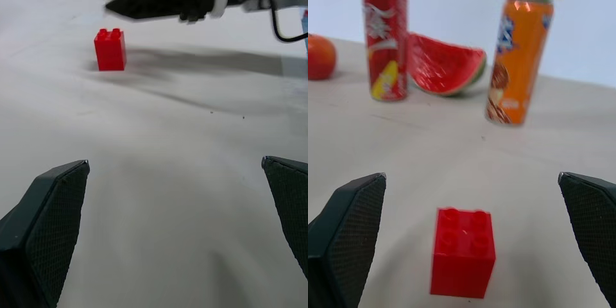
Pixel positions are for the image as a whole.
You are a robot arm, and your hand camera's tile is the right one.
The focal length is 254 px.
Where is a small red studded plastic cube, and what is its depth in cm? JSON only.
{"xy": [463, 251], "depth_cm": 11.6}
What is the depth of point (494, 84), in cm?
30.0
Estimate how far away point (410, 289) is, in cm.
13.5
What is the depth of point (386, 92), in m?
0.34
